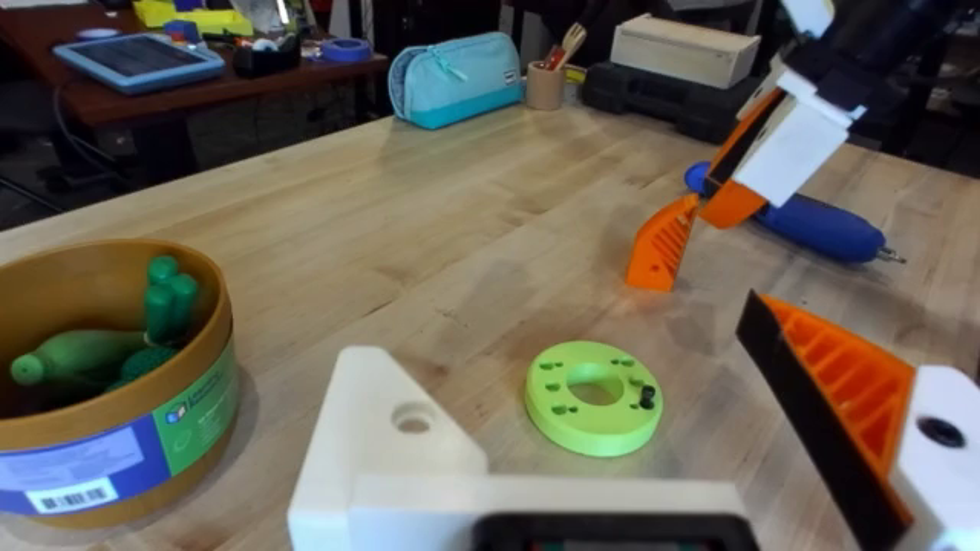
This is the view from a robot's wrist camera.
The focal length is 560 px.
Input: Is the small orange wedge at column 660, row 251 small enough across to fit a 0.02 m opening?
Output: no
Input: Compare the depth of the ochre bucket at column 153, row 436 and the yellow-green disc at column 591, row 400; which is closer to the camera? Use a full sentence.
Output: The nearer to the camera, of the ochre bucket at column 153, row 436 and the yellow-green disc at column 591, row 400, is the ochre bucket.
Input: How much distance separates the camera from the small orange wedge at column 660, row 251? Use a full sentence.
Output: Looking through the camera, the small orange wedge at column 660, row 251 is about 46.8 cm away.
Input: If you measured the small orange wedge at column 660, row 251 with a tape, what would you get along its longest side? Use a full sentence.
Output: Based on the photo, the length of the small orange wedge at column 660, row 251 is estimated at 8.1 cm.
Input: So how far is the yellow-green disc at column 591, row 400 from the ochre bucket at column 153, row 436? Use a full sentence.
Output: Going straight from the yellow-green disc at column 591, row 400 to the ochre bucket at column 153, row 436 covers 25.1 cm.
